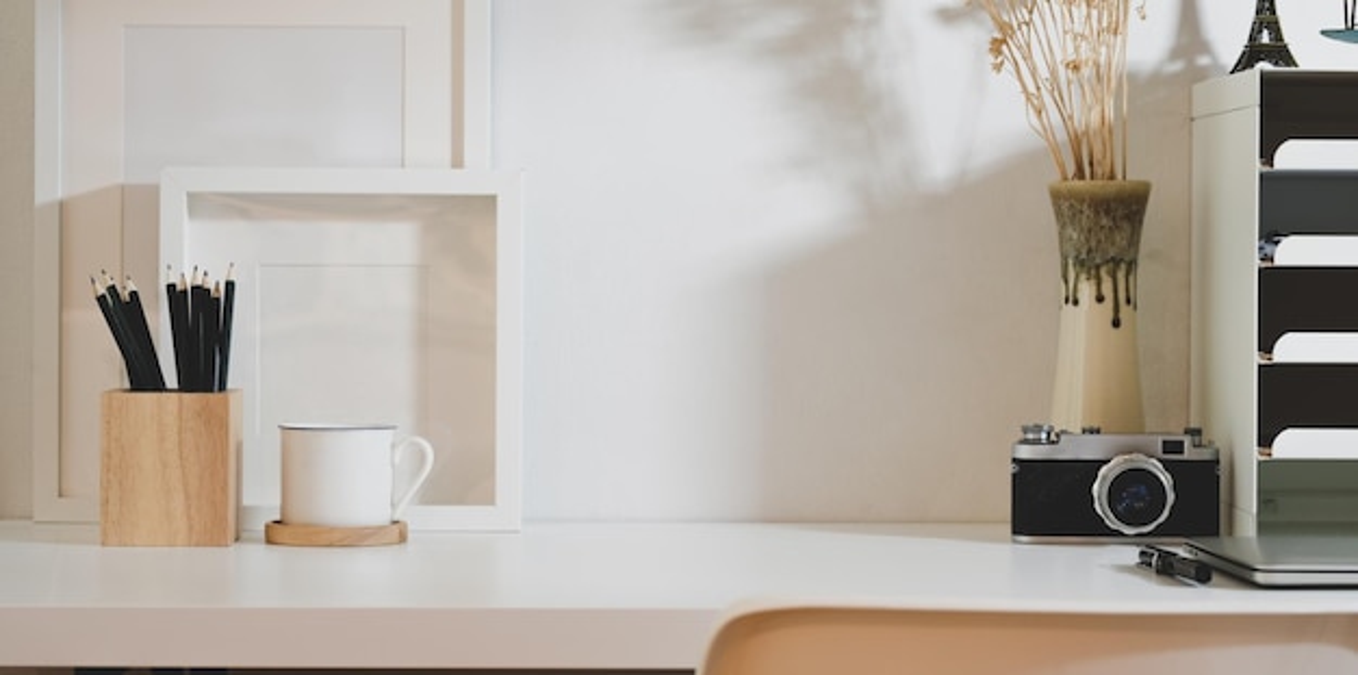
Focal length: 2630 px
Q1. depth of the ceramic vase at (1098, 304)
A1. 178.5 centimetres

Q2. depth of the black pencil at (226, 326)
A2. 174.2 centimetres

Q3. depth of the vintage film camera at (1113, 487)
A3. 173.8 centimetres

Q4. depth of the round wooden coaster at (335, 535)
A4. 171.8 centimetres

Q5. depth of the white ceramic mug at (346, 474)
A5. 172.9 centimetres

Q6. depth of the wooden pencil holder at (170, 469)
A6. 170.8 centimetres

